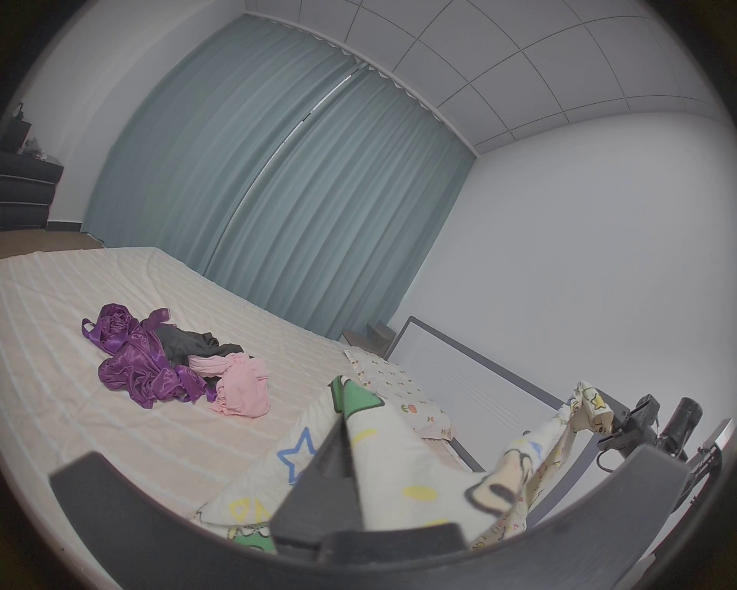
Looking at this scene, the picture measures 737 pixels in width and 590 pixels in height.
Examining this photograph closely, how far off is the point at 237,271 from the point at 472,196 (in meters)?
2.223

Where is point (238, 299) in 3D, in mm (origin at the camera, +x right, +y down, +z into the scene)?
(-827, 33, 1146)

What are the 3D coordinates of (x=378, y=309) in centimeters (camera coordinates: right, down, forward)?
(10.9, 14.2, 191.3)

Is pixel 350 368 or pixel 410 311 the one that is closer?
pixel 350 368

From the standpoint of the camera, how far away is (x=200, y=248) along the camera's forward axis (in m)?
1.247

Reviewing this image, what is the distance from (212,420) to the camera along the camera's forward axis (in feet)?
1.134

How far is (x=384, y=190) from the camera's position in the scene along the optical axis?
1.659 meters

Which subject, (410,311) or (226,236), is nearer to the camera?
(226,236)

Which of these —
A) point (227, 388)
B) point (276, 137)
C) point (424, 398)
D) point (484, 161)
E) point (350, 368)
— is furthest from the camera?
point (484, 161)

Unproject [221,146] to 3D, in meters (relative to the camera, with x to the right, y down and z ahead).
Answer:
(-1.151, -1.173, 1.119)

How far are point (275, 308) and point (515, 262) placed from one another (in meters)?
1.771

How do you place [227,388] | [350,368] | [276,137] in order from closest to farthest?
[227,388] → [350,368] → [276,137]

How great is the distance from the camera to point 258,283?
147.4 cm

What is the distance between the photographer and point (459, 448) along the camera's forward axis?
0.751 m

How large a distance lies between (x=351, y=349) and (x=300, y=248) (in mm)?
885

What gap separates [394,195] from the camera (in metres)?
1.700

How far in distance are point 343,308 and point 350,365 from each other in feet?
2.351

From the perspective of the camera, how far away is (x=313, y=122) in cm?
132.0

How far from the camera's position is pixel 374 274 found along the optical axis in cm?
181.3

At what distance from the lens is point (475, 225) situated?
1.495 metres

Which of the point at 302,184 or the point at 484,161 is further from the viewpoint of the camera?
the point at 484,161

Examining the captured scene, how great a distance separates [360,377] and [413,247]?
1.325m

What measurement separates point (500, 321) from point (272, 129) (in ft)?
6.961
